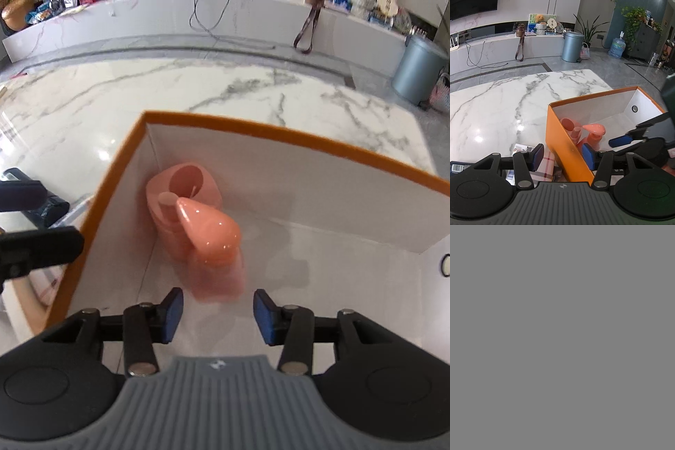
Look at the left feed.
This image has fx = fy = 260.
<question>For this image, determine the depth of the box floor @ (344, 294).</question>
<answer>Around 0.215 m.</answer>
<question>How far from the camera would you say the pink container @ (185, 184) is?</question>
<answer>Around 0.188 m.</answer>
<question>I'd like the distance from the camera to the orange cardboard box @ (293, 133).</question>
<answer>Around 0.151 m.</answer>
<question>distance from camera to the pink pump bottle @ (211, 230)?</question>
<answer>Around 0.134 m.</answer>
